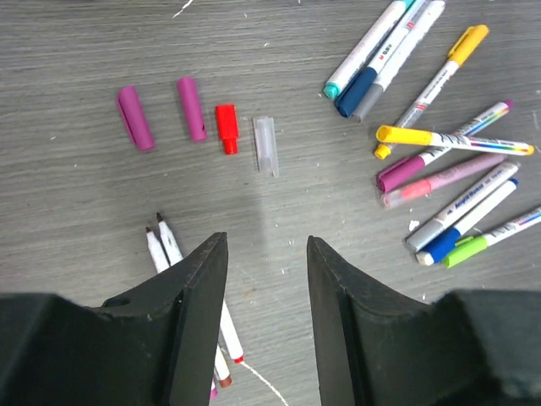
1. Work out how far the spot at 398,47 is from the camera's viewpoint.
25.5 cm from the camera.
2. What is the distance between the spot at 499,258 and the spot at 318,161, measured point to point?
19.1 cm
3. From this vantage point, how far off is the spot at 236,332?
The camera is 24.7 cm from the spot at 236,332.
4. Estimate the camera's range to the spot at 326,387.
About 10.0 cm.
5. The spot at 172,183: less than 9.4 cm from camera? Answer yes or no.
No
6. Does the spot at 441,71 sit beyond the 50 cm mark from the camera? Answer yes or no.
No
